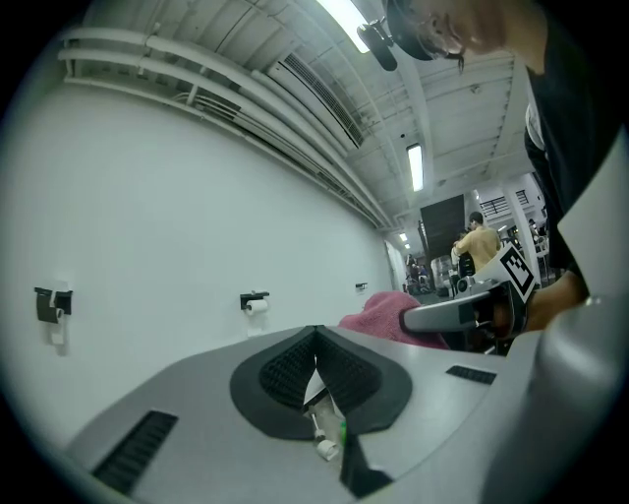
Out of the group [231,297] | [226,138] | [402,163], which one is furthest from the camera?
[402,163]

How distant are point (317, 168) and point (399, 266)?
4569 mm

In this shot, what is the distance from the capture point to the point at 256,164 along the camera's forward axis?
1.25 m

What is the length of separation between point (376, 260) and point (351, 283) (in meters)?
1.66

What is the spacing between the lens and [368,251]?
3.01 metres

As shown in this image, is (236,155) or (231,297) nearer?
(231,297)

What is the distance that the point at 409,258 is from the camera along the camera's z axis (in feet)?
15.12

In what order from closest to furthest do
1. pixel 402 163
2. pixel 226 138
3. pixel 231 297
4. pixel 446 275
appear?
1. pixel 231 297
2. pixel 226 138
3. pixel 402 163
4. pixel 446 275

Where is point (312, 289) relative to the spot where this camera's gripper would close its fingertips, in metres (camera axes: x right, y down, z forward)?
(-0.013, 0.309, 1.301)

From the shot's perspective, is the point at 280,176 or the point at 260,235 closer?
the point at 260,235

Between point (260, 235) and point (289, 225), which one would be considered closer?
point (260, 235)

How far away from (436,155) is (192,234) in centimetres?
332.1

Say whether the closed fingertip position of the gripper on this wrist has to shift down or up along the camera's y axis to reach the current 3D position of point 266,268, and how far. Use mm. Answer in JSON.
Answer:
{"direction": "down", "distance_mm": 66}

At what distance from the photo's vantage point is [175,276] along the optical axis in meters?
0.62

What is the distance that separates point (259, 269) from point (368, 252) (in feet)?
8.15

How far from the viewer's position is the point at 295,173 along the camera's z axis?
1.72 m

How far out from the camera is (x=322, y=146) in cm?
138.8

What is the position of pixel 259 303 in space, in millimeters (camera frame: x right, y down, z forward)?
(-318, 311, 847)

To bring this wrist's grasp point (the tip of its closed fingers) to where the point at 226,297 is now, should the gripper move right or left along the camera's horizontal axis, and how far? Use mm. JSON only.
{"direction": "left", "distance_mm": 528}

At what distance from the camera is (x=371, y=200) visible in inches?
99.53

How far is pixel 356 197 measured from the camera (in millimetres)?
2464

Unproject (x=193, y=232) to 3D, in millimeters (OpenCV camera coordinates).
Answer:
(-709, -116, 743)

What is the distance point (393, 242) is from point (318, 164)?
13.459 feet

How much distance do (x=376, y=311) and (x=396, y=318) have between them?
23 millimetres

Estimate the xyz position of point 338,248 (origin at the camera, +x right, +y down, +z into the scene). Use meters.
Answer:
(0.360, -0.053, 2.042)

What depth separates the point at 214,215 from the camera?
2.857ft

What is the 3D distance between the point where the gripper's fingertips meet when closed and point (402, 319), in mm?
93
